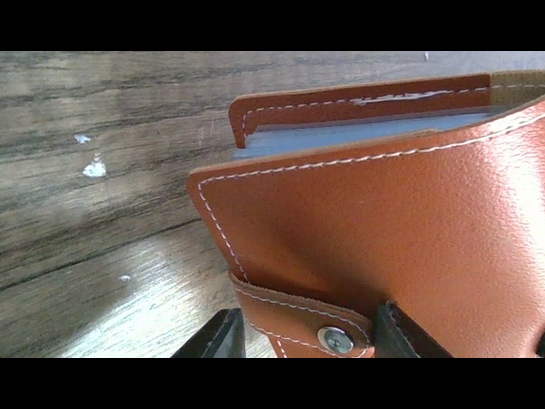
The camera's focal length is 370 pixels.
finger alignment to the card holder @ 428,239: right: 1.0 inches, up: 1.2 inches
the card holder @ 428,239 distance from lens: 3.0 inches
